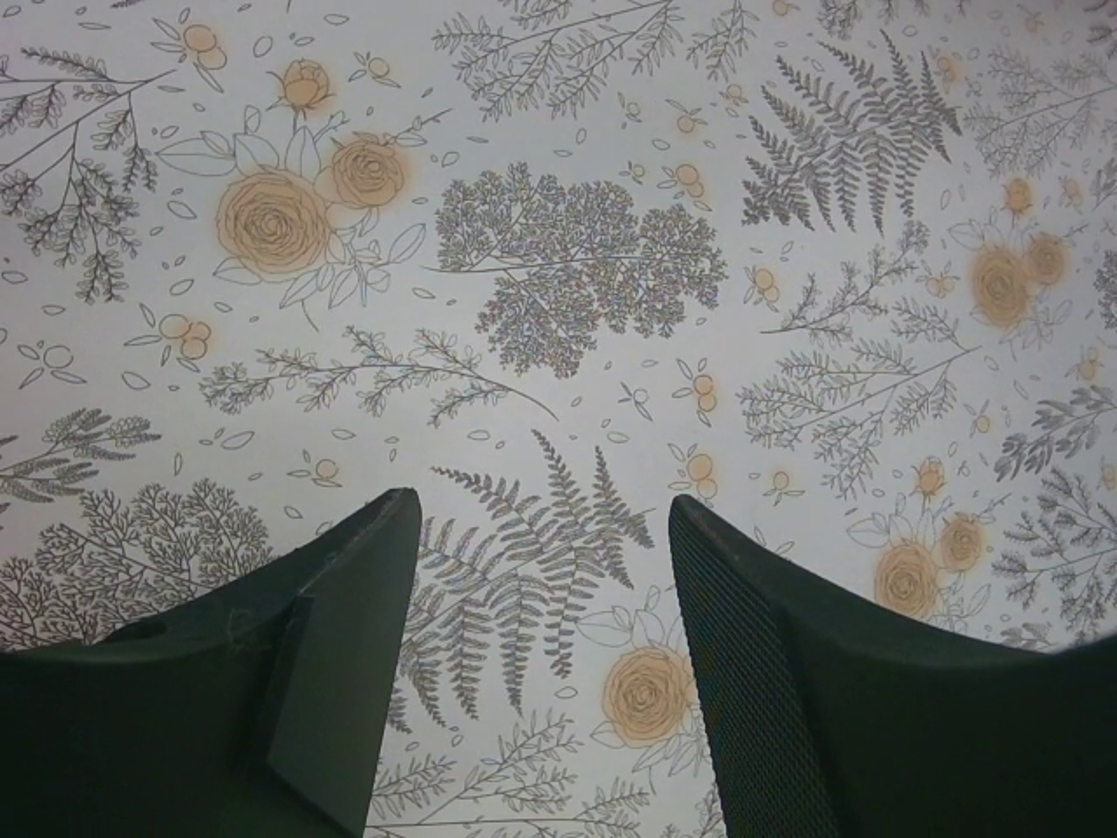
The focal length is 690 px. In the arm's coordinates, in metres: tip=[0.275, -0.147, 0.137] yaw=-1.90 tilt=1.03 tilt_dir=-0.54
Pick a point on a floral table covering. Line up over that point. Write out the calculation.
Floral table covering: at (552, 266)
Going straight down, the gripper lands at: (434, 506)
Gap right in the image ≈ 0.045 m
Gap up in the image ≈ 0.099 m
Image right, in the arm's axes = (cos(yaw), sin(yaw)) = (cos(-1.90), sin(-1.90)) = (-0.323, -0.946)
Image up, in the arm's axes = (-sin(yaw), cos(yaw)) = (0.946, -0.323)
Move = gap right · image right + gap up · image up = 0.045 · (-0.323, -0.946) + 0.099 · (0.946, -0.323) = (0.079, -0.075) m
Goal = tip + move = (0.275, -0.147) + (0.079, -0.075) = (0.354, -0.222) m
Distance to move = √(0.079² + (-0.075)²) = 0.109 m
Lined up already (within 0.02 m)? 0.109 ≥ 0.02, so no
